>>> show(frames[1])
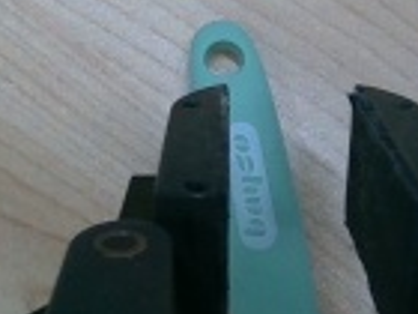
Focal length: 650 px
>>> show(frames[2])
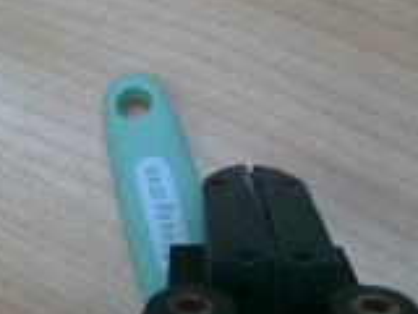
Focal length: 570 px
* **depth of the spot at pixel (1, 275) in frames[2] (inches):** 4.7
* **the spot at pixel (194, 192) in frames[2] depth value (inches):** 3.8
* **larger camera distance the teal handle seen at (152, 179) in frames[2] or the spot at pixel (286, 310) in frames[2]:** teal handle seen at (152, 179) in frames[2]
